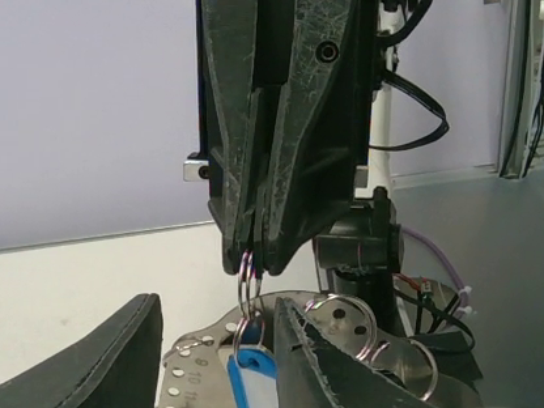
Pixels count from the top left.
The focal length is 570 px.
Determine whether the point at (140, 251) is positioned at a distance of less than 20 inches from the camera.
No.
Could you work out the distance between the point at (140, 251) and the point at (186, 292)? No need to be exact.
5 inches.
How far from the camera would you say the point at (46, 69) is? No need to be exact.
31 inches.
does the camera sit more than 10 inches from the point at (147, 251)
Yes.
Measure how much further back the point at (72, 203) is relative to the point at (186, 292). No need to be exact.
7 inches.
